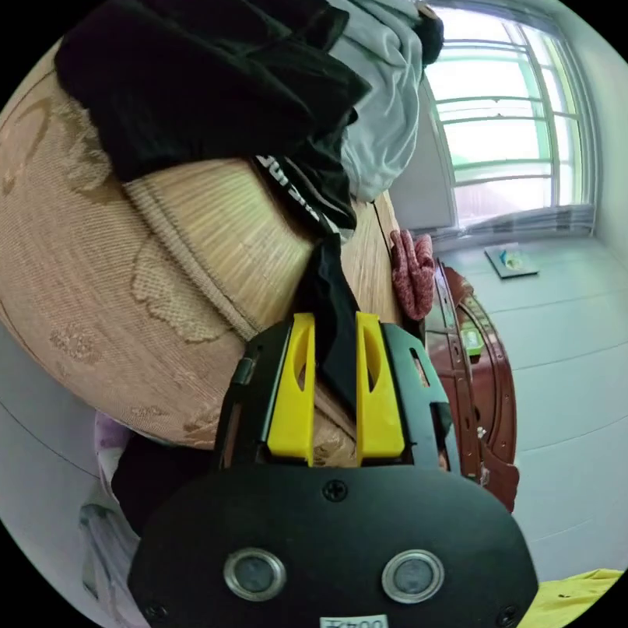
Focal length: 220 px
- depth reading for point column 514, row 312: 1.42 m
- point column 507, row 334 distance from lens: 1.34 m
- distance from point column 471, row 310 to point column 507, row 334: 0.39 m
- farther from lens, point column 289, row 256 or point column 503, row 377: point column 503, row 377
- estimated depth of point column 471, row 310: 1.63 m
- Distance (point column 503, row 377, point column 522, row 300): 0.89 m
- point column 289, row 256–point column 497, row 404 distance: 1.55 m
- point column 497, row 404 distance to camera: 1.01 m
